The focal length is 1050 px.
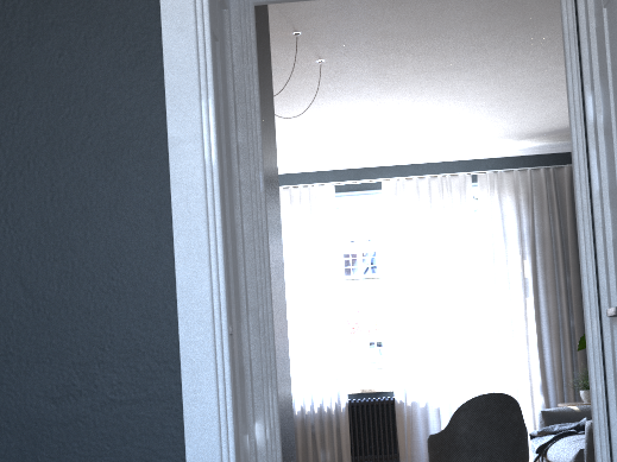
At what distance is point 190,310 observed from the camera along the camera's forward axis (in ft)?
7.65

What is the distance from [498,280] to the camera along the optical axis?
9698mm

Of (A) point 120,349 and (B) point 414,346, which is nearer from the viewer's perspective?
(A) point 120,349

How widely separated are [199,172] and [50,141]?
358 mm

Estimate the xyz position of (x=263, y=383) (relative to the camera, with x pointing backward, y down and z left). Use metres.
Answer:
(-3.24, 0.47, 0.14)

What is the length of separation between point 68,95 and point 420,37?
4.37m

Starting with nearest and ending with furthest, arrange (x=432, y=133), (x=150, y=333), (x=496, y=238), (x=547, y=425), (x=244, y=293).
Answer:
1. (x=150, y=333)
2. (x=244, y=293)
3. (x=547, y=425)
4. (x=432, y=133)
5. (x=496, y=238)

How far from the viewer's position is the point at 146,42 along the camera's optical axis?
245 cm

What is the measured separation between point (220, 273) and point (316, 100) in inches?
220

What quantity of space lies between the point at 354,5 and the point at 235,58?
2.69 m

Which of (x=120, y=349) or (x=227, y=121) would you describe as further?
(x=227, y=121)

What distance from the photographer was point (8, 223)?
2.42m

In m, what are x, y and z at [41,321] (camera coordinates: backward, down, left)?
(-2.39, 0.20, 0.60)

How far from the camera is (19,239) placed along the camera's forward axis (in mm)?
2414

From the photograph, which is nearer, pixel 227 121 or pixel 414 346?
pixel 227 121

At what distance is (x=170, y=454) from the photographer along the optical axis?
2.32 metres

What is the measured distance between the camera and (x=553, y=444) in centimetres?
769

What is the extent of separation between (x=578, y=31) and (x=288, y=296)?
22.1ft

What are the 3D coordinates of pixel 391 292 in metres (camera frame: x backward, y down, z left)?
(-9.80, 0.58, -0.78)

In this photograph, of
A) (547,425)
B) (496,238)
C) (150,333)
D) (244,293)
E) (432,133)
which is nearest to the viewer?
(150,333)

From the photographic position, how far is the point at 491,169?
1007cm

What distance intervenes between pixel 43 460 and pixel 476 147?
7.91 meters

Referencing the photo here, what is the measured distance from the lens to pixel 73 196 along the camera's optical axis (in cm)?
242
